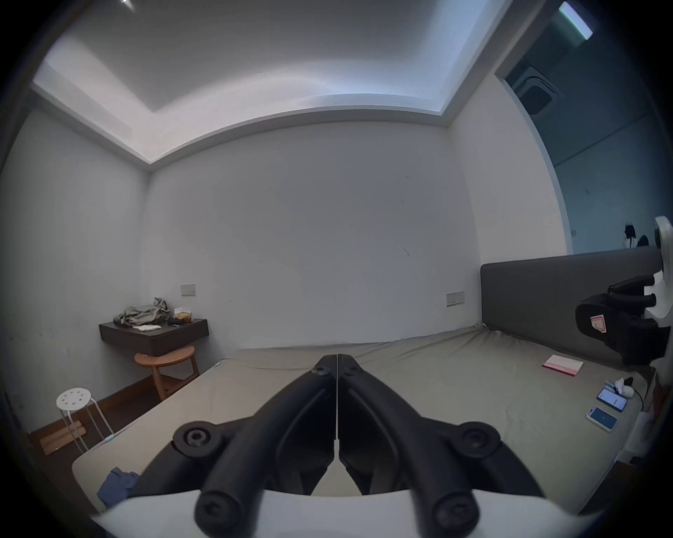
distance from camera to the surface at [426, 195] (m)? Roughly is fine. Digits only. 1.4
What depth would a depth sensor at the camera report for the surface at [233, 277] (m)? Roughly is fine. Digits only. 1.4
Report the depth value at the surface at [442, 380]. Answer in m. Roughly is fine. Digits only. 0.7
